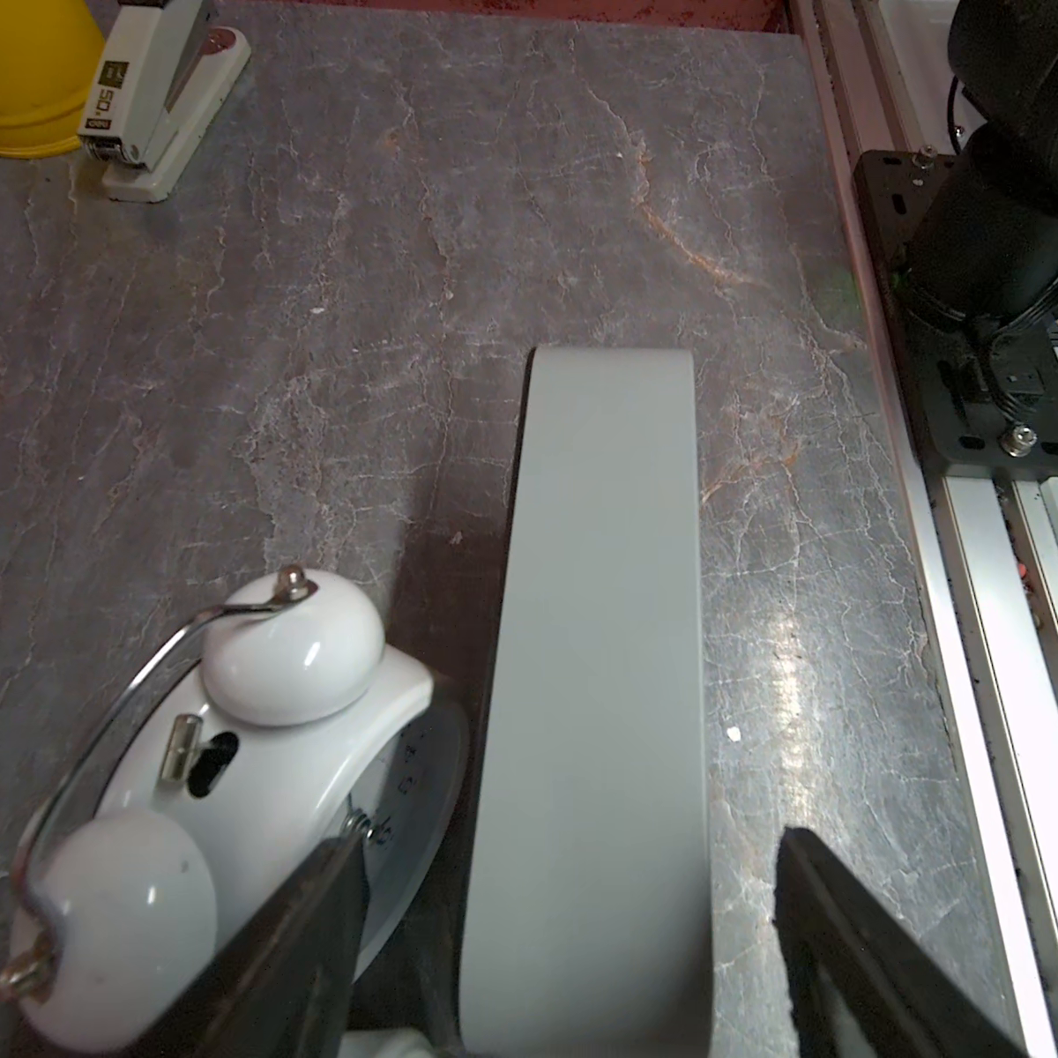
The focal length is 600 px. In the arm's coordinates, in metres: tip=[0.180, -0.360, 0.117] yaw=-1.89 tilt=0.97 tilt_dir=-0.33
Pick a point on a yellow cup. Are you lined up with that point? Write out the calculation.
Yellow cup: at (5, 56)
Where the gripper would land if lowered straight down: (567, 861)
Gap right in the image ~ -0.286 m
Gap up in the image ~ 0.343 m
Image right, in the arm's axes = (cos(yaw), sin(yaw)) = (cos(-1.89), sin(-1.89)) = (-0.314, -0.949)
Image up, in the arm's axes = (-sin(yaw), cos(yaw)) = (0.949, -0.314)
Move = gap right * image right + gap up * image up = -0.286 * (-0.314, -0.949) + 0.343 * (0.949, -0.314) = (0.415, 0.164) m
Goal = tip + move = (0.180, -0.360) + (0.415, 0.164) = (0.595, -0.196) m
Distance to move = sqrt(0.415**2 + 0.164**2) = 0.446 m
Lined up (within 0.02 m)? 0.446 >= 0.02, so no
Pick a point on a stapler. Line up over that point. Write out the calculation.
Stapler: at (170, 63)
Where the gripper would land if lowered straight down: (567, 861)
Gap right in the image ~ -0.216 m
Gap up in the image ~ 0.365 m
Image right, in the arm's axes = (cos(yaw), sin(yaw)) = (cos(-1.89), sin(-1.89)) = (-0.314, -0.949)
Image up, in the arm's axes = (-sin(yaw), cos(yaw)) = (0.949, -0.314)
Move = gap right * image right + gap up * image up = -0.216 * (-0.314, -0.949) + 0.365 * (0.949, -0.314) = (0.414, 0.090) m
Goal = tip + move = (0.180, -0.360) + (0.414, 0.090) = (0.594, -0.270) m
Distance to move = sqrt(0.414**2 + 0.090**2) = 0.424 m
Lined up before moving (within 0.02 m)? 0.424 >= 0.02, so no
